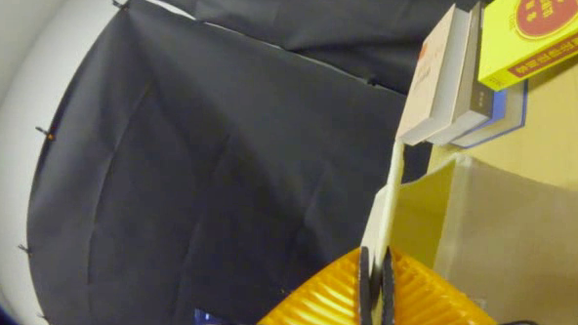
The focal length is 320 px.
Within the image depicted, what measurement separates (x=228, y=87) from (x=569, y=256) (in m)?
1.177

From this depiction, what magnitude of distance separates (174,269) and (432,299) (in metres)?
1.171

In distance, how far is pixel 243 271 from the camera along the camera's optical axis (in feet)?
3.538

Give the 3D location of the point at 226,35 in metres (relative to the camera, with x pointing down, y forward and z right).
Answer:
(-0.566, 1.179, -0.289)

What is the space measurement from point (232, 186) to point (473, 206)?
102.8 centimetres

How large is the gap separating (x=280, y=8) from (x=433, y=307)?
1.067 m

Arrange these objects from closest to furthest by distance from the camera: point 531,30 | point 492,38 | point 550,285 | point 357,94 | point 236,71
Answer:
point 550,285
point 531,30
point 492,38
point 357,94
point 236,71

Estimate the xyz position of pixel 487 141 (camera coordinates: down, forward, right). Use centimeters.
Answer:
(-3.1, 42.3, 30.8)

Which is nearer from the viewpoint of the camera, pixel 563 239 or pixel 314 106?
pixel 563 239

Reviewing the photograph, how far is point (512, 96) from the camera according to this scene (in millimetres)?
347

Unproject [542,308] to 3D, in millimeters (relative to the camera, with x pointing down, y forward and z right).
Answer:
(133, 144, 157)

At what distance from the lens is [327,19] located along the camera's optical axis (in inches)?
34.63

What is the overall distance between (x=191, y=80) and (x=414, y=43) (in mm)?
877

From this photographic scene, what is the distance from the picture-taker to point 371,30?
2.727 ft

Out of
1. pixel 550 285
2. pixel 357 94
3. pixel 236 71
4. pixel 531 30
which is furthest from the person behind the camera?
pixel 236 71

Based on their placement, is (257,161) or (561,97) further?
(257,161)

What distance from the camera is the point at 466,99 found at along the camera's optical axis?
38.7cm

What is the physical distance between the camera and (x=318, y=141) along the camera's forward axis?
1074 millimetres

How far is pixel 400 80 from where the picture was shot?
37.76 inches

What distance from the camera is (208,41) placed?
3.946 feet

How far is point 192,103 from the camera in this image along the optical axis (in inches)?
47.40

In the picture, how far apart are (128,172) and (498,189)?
1.265 m

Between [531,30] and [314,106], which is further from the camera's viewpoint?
[314,106]
